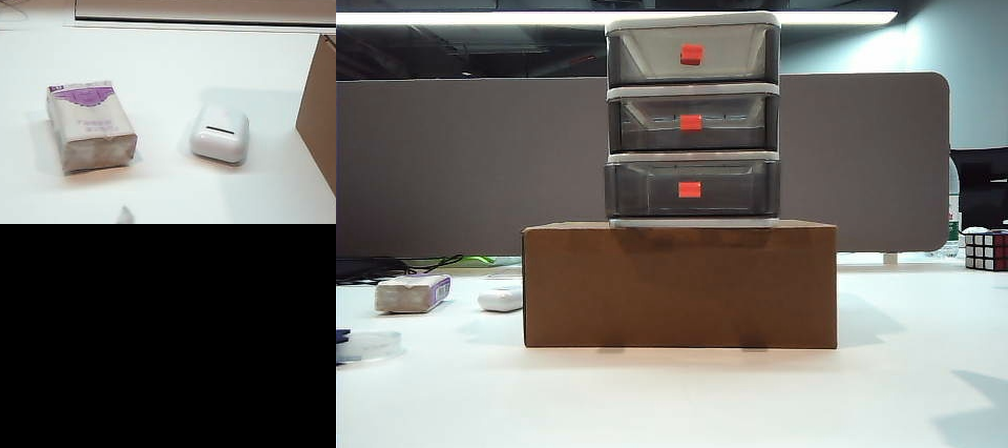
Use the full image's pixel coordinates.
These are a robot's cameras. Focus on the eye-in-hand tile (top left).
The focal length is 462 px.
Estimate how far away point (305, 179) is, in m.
0.341
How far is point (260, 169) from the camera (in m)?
0.346
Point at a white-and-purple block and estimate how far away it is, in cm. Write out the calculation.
Pixel: (89, 124)
Endpoints: (53, 131), (129, 120)
Size in the image = sqrt((129 - 53)^2 + (131 - 120)^2) = 77 px
True size ≈ 5.4 cm
Distance = focal length * true size / size in the image = 462 * 5.4 / 77 = 32.4 cm
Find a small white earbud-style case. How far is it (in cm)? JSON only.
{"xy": [221, 133], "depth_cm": 34.1}
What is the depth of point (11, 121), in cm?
36.6
